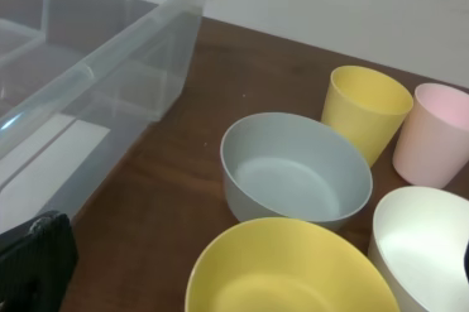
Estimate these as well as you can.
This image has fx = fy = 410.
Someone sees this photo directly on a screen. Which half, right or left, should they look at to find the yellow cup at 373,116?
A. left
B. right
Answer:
B. right
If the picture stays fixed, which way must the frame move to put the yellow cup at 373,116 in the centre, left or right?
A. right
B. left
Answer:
A. right
